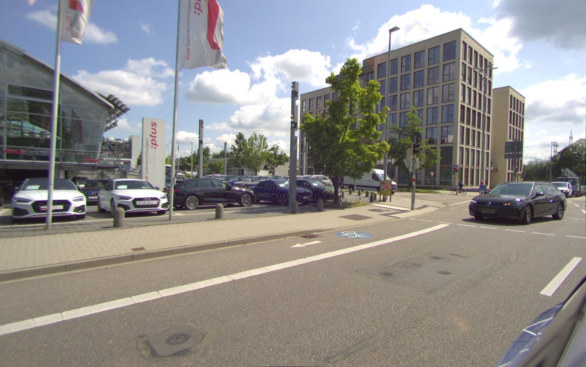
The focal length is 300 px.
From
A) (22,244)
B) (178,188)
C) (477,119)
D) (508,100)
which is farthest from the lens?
(508,100)

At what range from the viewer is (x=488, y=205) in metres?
11.0

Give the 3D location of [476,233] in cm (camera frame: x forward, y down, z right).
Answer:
(845, 142, 524)

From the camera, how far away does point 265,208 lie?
542 inches

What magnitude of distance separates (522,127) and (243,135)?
71.2 meters

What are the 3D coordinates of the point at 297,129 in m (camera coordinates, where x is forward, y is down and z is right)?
(14.87, -2.38, 0.39)

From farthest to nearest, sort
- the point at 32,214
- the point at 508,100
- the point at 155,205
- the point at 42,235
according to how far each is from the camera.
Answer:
the point at 508,100 → the point at 155,205 → the point at 32,214 → the point at 42,235

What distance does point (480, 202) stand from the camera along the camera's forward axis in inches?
450

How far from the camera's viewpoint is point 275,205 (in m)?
15.6

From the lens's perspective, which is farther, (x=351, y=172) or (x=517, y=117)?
(x=517, y=117)

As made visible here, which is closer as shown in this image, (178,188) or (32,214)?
(32,214)

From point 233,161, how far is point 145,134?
4026cm

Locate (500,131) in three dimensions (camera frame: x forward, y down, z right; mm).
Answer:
(71109, -10887, 49662)

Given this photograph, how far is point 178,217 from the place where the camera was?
33.5 feet

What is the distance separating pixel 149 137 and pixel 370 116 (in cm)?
1109

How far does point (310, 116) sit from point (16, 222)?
1113 centimetres

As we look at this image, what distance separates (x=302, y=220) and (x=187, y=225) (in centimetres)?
367

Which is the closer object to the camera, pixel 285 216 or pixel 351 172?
pixel 285 216

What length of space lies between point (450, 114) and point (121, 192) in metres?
55.1

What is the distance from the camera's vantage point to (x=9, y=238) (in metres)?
6.28

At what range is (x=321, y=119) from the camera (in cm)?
1404

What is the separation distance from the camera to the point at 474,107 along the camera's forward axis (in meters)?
55.0

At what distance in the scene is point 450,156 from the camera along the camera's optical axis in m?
52.5
